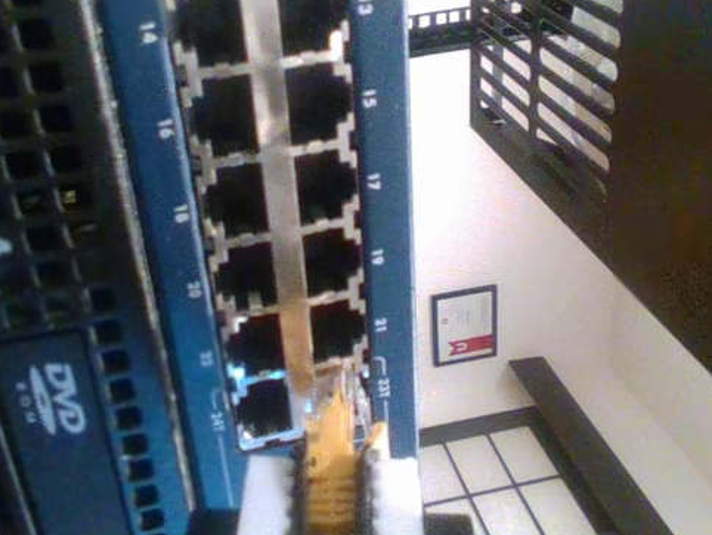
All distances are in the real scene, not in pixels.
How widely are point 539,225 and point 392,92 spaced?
4.006m

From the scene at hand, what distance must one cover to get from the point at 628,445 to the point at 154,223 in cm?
434.1

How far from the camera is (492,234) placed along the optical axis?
4023 mm

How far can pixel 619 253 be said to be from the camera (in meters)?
0.409

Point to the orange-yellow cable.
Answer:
(331, 498)

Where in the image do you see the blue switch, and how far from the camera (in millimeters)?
(390,151), 141 millimeters

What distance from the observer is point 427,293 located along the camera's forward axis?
4.147 metres

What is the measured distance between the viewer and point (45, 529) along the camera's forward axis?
0.482ft

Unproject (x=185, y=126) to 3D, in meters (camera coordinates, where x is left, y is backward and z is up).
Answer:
(0.025, -0.131, 0.020)

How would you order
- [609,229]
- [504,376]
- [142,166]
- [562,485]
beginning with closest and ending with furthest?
1. [142,166]
2. [609,229]
3. [562,485]
4. [504,376]

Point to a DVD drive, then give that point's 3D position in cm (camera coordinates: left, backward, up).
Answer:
[56,418], at (4.6, -13.7, -2.3)

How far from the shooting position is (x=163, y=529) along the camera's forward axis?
154mm

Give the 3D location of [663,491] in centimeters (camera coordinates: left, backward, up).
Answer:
(-132.6, -391.3, -96.6)

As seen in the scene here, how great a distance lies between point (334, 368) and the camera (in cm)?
16.1

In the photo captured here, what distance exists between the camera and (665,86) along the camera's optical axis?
1.142ft

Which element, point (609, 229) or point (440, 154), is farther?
point (440, 154)

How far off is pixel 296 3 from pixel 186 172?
1.15 inches

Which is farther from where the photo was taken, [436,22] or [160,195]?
[436,22]

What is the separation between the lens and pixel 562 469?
13.779 ft
